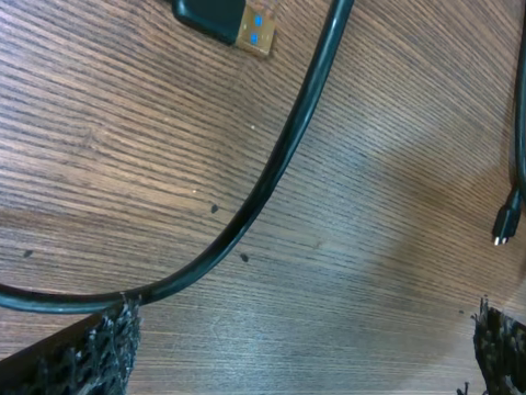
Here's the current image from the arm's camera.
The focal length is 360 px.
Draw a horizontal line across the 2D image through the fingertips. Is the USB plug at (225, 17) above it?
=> Yes.
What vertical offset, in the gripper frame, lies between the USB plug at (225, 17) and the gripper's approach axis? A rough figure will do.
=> Estimate: 7 cm up.
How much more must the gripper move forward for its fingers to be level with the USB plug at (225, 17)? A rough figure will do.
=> I'd say 5 cm.
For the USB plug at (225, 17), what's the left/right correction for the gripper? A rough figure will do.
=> Approximately 3 cm left.
